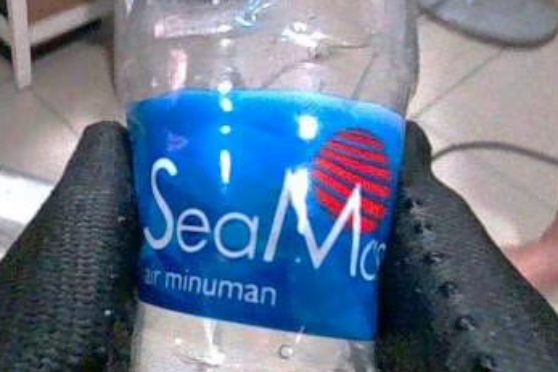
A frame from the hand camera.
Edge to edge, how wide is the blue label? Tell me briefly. About 2.9 cm across.
